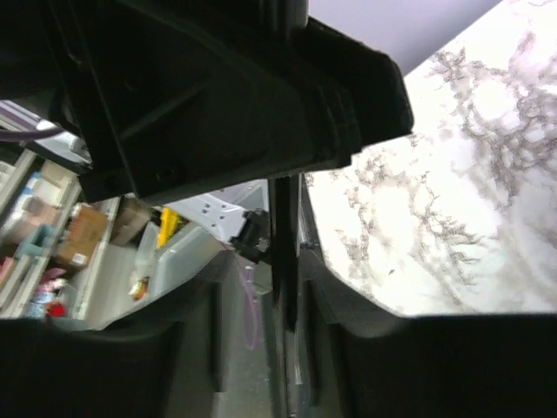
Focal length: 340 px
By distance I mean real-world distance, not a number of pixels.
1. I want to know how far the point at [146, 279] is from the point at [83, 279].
41.8 cm.
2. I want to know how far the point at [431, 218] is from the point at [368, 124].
48.5 cm.
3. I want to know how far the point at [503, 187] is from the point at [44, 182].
262.5 cm.
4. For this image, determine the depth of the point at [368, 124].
6.4 cm.
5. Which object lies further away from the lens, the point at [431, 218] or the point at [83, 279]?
The point at [83, 279].
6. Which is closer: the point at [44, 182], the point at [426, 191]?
The point at [426, 191].
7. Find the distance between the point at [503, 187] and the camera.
45.0 cm.
